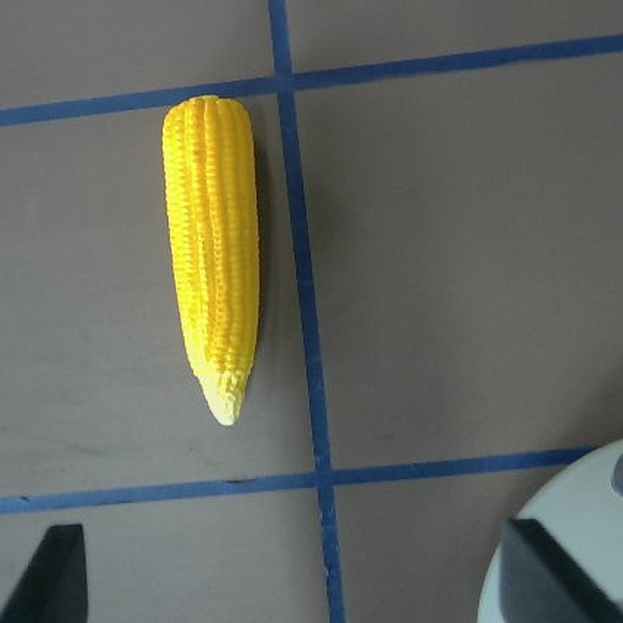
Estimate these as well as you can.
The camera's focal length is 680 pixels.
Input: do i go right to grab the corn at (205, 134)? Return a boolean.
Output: false
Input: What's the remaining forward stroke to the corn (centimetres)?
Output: 21.4 centimeters
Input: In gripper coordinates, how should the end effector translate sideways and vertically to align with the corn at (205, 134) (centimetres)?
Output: left 2.7 centimeters and up 12.1 centimeters
